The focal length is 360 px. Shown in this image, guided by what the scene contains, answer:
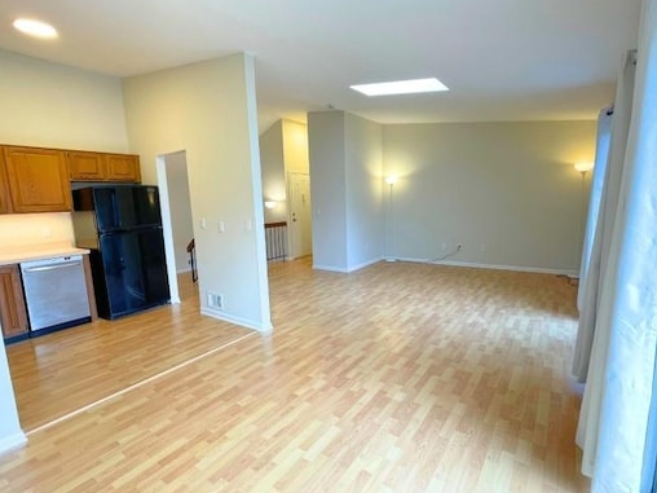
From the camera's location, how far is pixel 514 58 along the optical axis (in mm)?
3457

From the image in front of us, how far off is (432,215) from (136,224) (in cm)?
532

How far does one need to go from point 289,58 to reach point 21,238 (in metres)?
3.59

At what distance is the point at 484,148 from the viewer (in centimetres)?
675

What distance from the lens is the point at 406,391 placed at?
107 inches

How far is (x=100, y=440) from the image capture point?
2.16 m

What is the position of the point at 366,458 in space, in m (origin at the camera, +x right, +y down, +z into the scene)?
(0.21, 1.20, 2.04)

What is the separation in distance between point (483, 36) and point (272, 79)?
2.39m

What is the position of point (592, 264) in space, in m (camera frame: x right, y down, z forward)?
(1.77, 0.12, 2.53)

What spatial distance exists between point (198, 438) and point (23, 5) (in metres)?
3.24

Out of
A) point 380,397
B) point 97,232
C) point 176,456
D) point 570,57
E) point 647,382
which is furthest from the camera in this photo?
point 97,232

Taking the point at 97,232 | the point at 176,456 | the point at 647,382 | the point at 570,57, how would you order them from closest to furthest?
the point at 647,382
the point at 176,456
the point at 570,57
the point at 97,232

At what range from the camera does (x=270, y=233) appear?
7725mm

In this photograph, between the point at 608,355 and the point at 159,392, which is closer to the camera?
the point at 608,355

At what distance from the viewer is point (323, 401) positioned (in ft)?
8.48

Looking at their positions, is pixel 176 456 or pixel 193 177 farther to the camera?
pixel 193 177

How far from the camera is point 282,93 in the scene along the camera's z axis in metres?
5.10

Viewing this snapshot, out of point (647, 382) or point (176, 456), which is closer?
point (647, 382)

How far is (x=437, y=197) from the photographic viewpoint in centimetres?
722

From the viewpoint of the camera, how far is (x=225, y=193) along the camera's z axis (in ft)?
12.7

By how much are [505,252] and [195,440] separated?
247 inches

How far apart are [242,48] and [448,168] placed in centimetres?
482

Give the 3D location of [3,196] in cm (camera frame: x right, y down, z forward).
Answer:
(-332, -51, 353)
